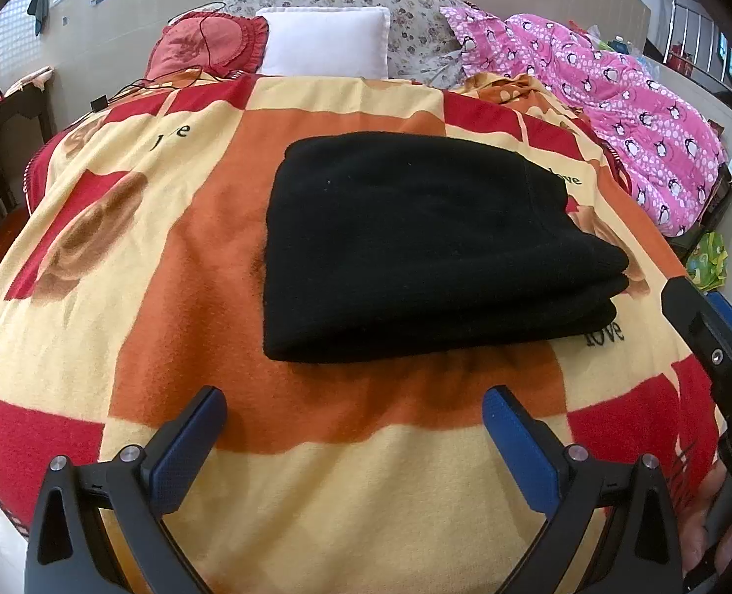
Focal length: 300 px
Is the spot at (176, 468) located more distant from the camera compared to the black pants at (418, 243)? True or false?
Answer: False
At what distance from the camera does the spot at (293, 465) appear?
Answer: 10 cm from the camera.
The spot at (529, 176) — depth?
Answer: Depth: 18 cm.
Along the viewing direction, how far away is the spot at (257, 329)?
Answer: Looks like 13 cm.
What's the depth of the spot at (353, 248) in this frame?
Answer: 12 cm, roughly.
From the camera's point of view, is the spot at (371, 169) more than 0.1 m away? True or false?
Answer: True
